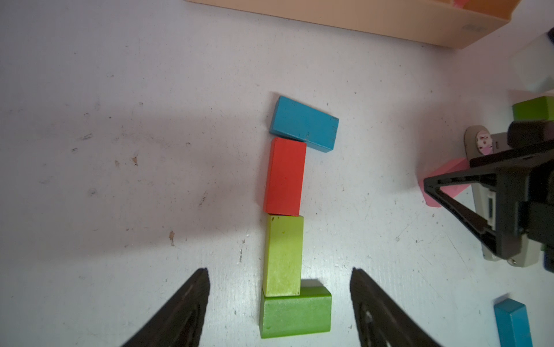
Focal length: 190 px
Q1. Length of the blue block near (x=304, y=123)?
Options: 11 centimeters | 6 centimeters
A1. 6 centimeters

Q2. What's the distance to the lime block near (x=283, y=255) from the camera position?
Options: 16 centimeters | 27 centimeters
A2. 16 centimeters

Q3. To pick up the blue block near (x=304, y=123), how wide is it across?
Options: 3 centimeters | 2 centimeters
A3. 3 centimeters

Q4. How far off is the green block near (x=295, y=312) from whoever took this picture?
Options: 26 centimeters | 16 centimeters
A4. 16 centimeters

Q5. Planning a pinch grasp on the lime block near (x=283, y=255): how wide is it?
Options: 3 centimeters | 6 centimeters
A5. 3 centimeters

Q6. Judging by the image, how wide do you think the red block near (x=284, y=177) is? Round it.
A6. 3 centimeters

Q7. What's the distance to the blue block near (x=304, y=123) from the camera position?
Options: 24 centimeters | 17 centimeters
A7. 17 centimeters

